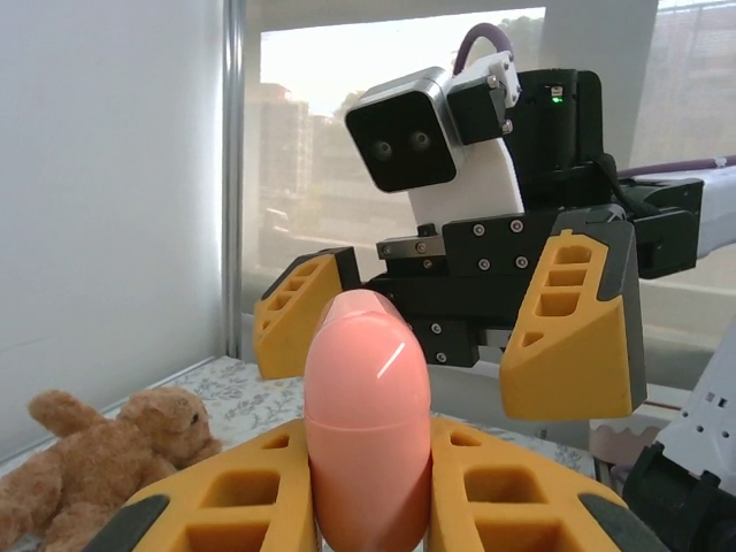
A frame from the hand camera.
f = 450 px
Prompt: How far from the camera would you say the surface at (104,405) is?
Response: ~773 mm

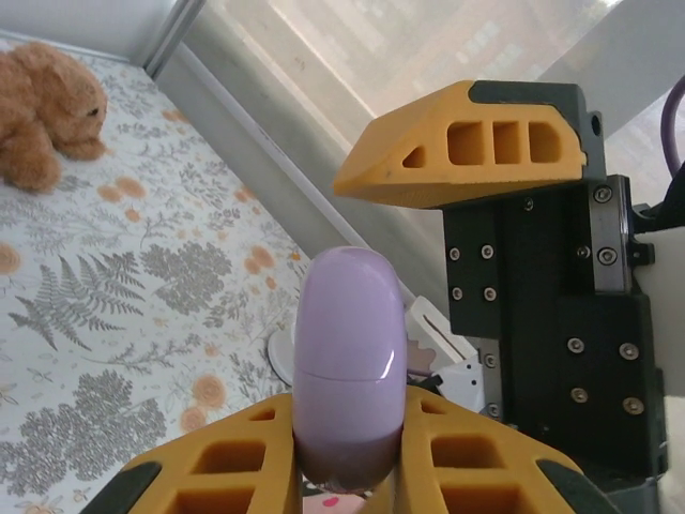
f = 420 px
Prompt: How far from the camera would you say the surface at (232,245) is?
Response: ~655 mm

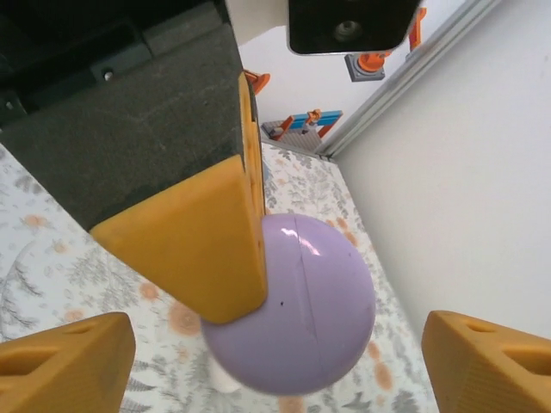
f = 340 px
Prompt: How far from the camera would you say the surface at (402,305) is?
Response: ~736 mm

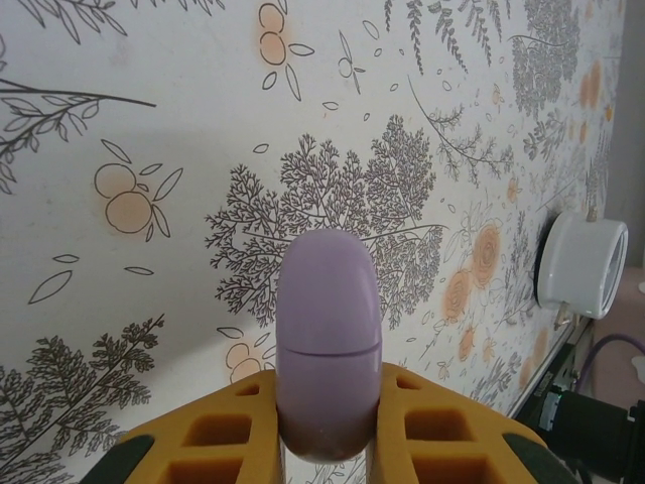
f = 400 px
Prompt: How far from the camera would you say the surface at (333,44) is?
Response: ~130 mm

